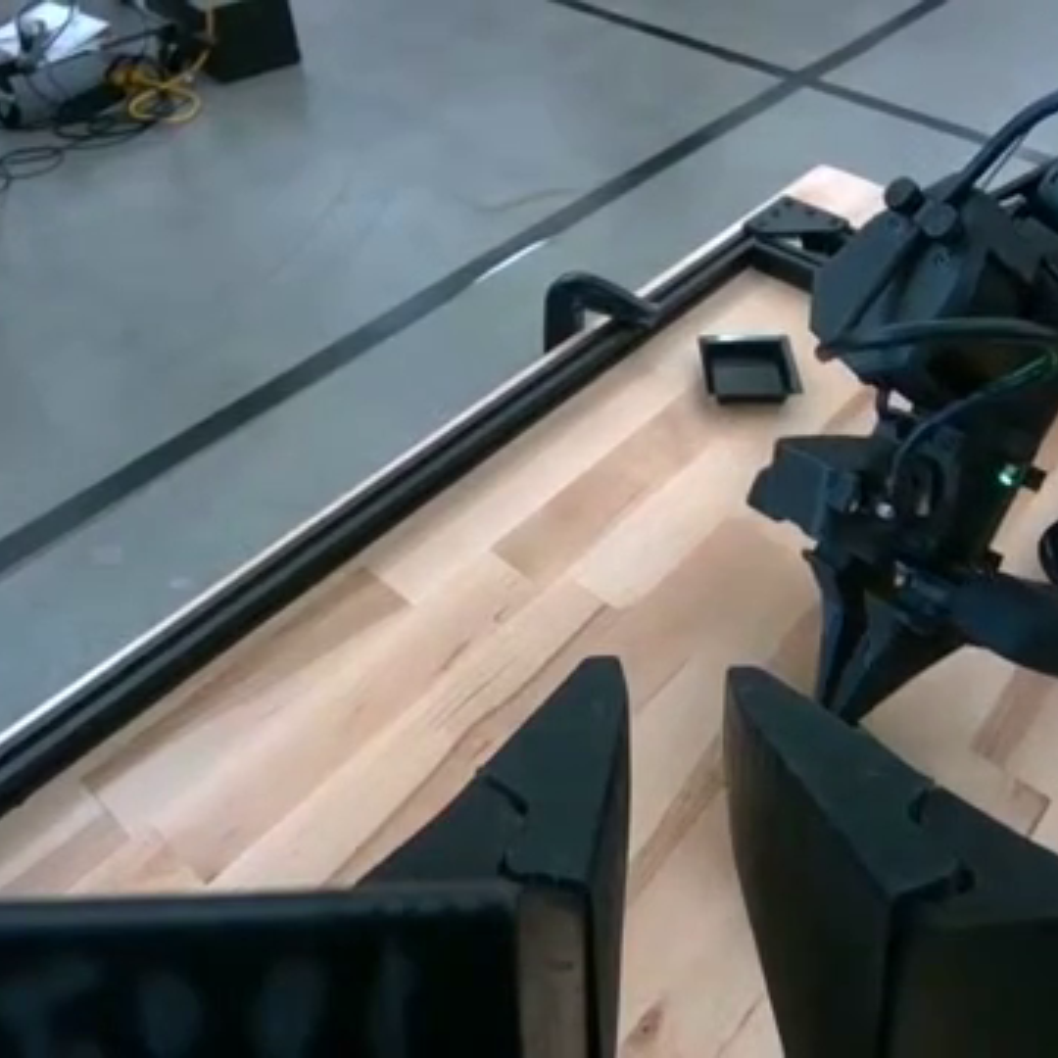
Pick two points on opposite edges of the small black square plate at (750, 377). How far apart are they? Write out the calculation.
Physical size ≈ 6.0 cm
Edge pixels: (703, 370), (794, 370)
Size in pixels = 794 − 703 = 91 px
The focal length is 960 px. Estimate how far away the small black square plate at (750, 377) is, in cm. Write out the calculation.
Depth = focal length × physical size / size in pixels = 960 × 6.0 / 91 = 63.3 cm
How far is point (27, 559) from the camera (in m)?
1.66
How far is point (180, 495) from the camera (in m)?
1.78
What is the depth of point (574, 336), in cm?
66.4
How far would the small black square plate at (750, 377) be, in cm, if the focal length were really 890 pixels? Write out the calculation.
Depth = focal length × physical size / size in pixels = 890 × 6.0 / 91 = 58.7 cm
